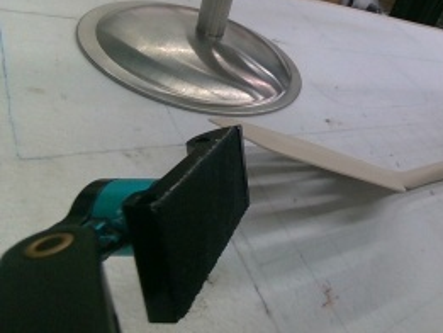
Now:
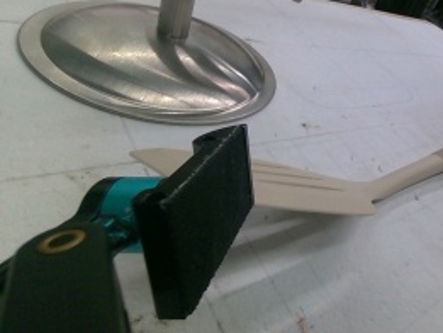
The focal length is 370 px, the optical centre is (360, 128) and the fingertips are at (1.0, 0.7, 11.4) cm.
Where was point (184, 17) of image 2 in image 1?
[221, 18]
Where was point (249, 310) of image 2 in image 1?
[282, 279]
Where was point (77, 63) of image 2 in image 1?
[127, 56]
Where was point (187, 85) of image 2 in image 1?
[222, 80]
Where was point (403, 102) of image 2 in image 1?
[419, 105]
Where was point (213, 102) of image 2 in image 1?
[245, 96]
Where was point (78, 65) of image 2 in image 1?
[129, 58]
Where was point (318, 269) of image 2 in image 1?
[342, 249]
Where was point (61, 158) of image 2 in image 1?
[118, 138]
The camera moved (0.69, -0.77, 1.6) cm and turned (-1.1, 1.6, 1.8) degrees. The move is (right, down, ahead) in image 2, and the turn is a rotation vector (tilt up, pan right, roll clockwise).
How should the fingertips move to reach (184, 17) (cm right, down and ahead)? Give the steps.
Match in image 1: (221, 18)
Lens distortion: small
Without the rotation = (221, 18) rotated by (1.1, -1.6, -1.8) degrees = (205, 14)
Parallax in x = 205 - 184 = 21 px
Pixels from centre = 205 - 360 = -155 px
Depth = (focal length * move right - pixels from centre * move ahead) / parallax = (370 * 0.69 - (-155) * 1.6) / 21 = (255.3 - (-248)) / 21 = 503.3 / 21 = 24.0 cm
Right of the camera = (x - centre x) * depth / focal length = (184 - 360) * 24.0 / 370 = -11.4 cm
Down from the camera = (y - centre y) * depth / focal length = (17 - 128) * 24.0 / 370 = -7.2 cm
From the fingertips = (right, down, depth) - fingertips = (-11.4, -7.2, 24.0) - (1.0, 0.7, 11.4) = (-12.4, -7.9, 12.6) cm
Would the fingertips close on that exact spot? no
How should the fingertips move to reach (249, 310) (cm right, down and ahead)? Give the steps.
Match in image 1: (282, 279)
Lens distortion: small
Without the rotation = (282, 279) rotated by (1.1, -1.6, -1.8) degrees = (276, 274)
Parallax in y = 274 - 310 = -36 px
Pixels from centre = 274 - 128 = 146 px
Depth = (focal length * move down - pixels from centre * move ahead) / parallax = (370 * (-0.77) - 146 * 1.6) / (-36) = (-284.9 - 233.6) / (-36) = -518.5 / (-36) = 14.4 cm
Right of the camera = (x - centre x) * depth / focal length = (249 - 360) * 14.4 / 370 = -4.3 cm
Down from the camera = (y - centre y) * depth / focal length = (310 - 128) * 14.4 / 370 = 7.1 cm
From the fingertips = (right, down, depth) - fingertips = (-4.3, 7.1, 14.4) - (1.0, 0.7, 11.4) = (-5.3, 6.4, 3.0) cm
Would the fingertips close on that exact spot? no
